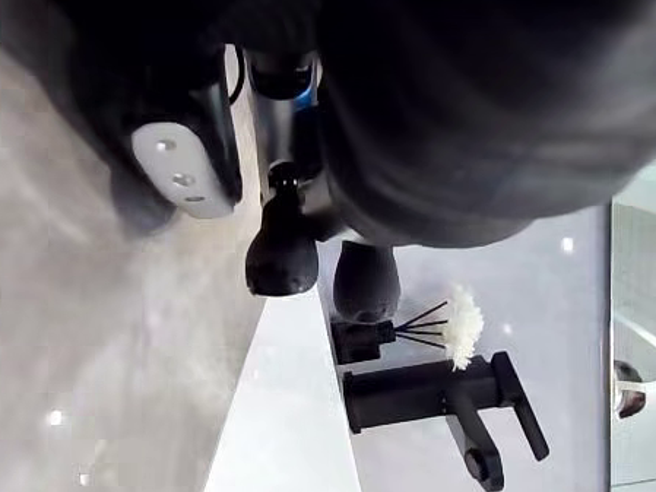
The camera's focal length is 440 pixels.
Prompt: What depth does the camera see the spot at <522, 148> at? Tell me briefly.
Response: Around 0.060 m.

Prompt: Is the spot at <314, 419> in excess of 0.27 m from the lens? (yes/no)
Response: yes

Prompt: What's the z-distance of the spot at <164, 324> from the camera? Answer in a sentence.
Response: The depth is 0.123 m.

Prompt: Work out which of the spot at <100, 173> and the spot at <12, 135> is closer to the camera. Tell me briefly.
Response: Looks like the spot at <12, 135>.

Prompt: What's the range from the camera to the spot at <6, 410>? Tell me briefly.
Response: Somewhere near 0.078 m.

Prompt: Work out how far the spot at <512, 316> is from the camera's viewpoint. Answer in a sentence.
Response: The spot at <512, 316> sits about 0.464 m away.

Prompt: Find the real distance, not the image one, between the spot at <6, 410> and the spot at <164, 324>. Tell me briefly.
Response: Best guess: 0.046 m.

Prompt: Find the real distance, not the image one, between the spot at <512, 316> and the spot at <522, 148>. Answer in a sentence.
Response: It comes to 0.447 m.

